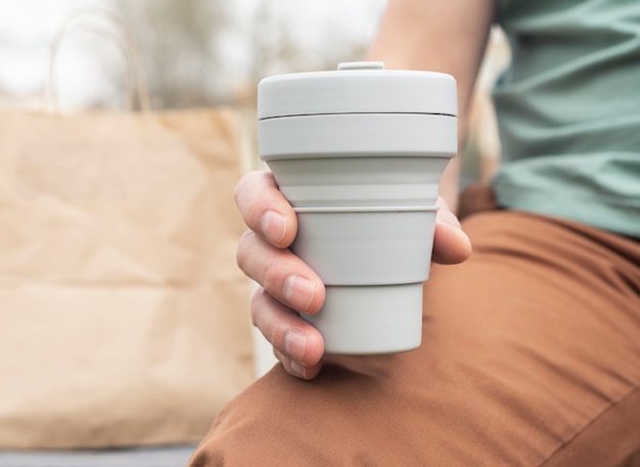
* **camera depth of the cup lid located at (358, 92) (millimetres):** 579
* **distance between the collapsible cup located at (362, 191) and the cup lid located at (358, 92) (millimetres):** 48
* **the collapsible cup located at (362, 191) distance to camera (millimetres):** 594
* **the surface at (400, 78) / the surface at (390, 284) distance (millimetres):** 102
* **distant one of the surface at (511, 315), the surface at (400, 78):** surface at (511, 315)
* **the surface at (578, 24) observed depth (millimetres):** 851
